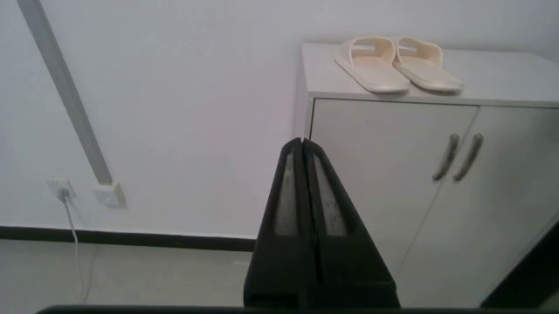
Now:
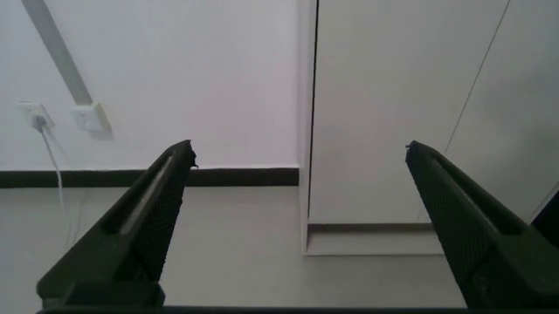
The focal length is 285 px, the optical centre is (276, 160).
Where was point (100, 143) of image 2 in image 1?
[114, 212]
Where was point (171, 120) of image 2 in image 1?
[179, 200]
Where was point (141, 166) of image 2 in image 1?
[147, 230]
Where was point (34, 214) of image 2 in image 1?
[50, 268]
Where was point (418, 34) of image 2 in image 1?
[376, 207]
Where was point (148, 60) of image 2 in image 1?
[166, 158]
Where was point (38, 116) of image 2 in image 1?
[63, 189]
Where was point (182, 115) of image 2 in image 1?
[190, 197]
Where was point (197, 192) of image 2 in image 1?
[195, 253]
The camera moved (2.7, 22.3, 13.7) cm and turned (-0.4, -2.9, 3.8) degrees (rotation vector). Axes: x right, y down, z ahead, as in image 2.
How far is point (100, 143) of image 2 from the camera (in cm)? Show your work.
In image 1: (114, 212)
Lens distortion: small
Corrected for the turn = (114, 212) rotated by (0.4, 2.9, -3.8) degrees = (136, 218)
Disparity in y = 218 - 143 = 75 px
Pixels from centre = 218 - 160 = 58 px
Depth = (focal length * move down - pixels from centre * move ahead) / disparity = (285 * 22.3 - 58 * 13.7) / 75 = (6355.5 - 794.6) / 75 = 5560.9 / 75 = 74.1 cm
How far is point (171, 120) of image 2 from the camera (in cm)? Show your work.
In image 1: (179, 200)
Lens distortion: small
Corrected for the turn = (179, 200) rotated by (0.4, 2.9, -3.8) degrees = (198, 203)
Disparity in y = 203 - 120 = 83 px
Pixels from centre = 203 - 160 = 43 px
Depth = (focal length * move down - pixels from centre * move ahead) / disparity = (285 * 22.3 - 43 * 13.7) / 83 = (6355.5 - 589.1) / 83 = 5766.4 / 83 = 69.5 cm
